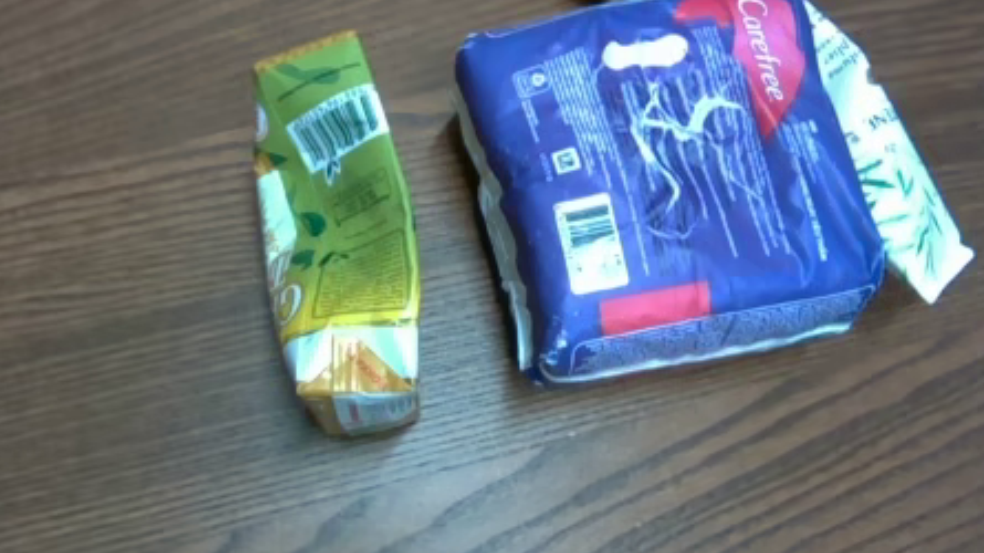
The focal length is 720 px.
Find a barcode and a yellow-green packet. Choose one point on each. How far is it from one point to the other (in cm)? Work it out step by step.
Barcode: at (346, 122), depth ≈ 24.3 cm
Yellow-green packet: at (335, 200), depth ≈ 25.0 cm
Difference in the image plane ≈ 2.5 cm
Depth difference = 25.0 - 24.3 = 0.7 cm
Total distance = √(difference in the image plane² + depth difference²) = √(2.5² + 0.7²) = 2.6 cm
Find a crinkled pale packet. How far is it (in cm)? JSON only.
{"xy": [929, 255], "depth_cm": 26.8}
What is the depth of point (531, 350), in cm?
25.4
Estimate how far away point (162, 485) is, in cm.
26.3
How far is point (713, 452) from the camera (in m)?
0.278
